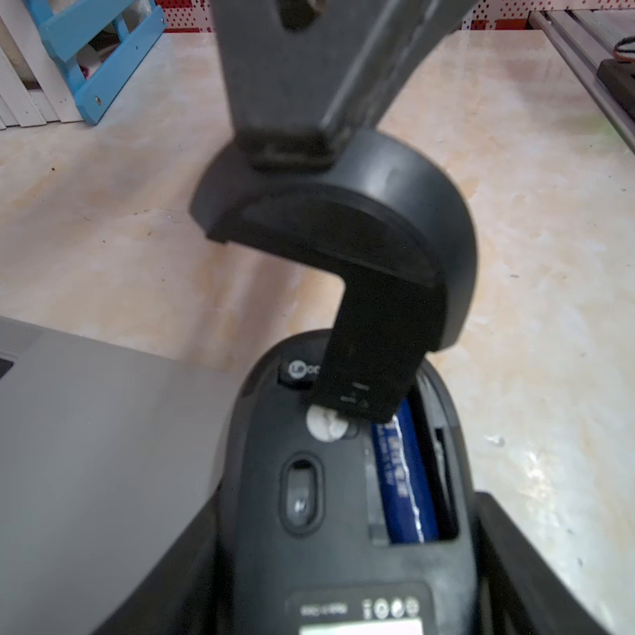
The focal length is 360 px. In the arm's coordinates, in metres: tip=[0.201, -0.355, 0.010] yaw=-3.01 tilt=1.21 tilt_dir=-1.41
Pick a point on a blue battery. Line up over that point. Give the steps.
Blue battery: at (408, 508)
Going straight down, the gripper lands at: (349, 515)
Offset right in the picture ≈ 0.013 m
Offset up in the picture ≈ -0.005 m
Picture right, in the arm's axes = (cos(yaw), sin(yaw)) = (cos(-3.01), sin(-3.01)) = (-0.991, -0.131)
Picture up, in the arm's axes = (-sin(yaw), cos(yaw)) = (0.131, -0.991)
Move = offset right · picture right + offset up · picture up = 0.013 · (-0.991, -0.131) + (-0.005) · (0.131, -0.991) = (-0.014, 0.003) m
Goal = tip + move = (0.201, -0.355) + (-0.014, 0.003) = (0.187, -0.352) m
Distance to move = √((-0.014)² + 0.003²) = 0.014 m
Already lined up (within 0.02 m)? 0.014 < 0.02, so yes
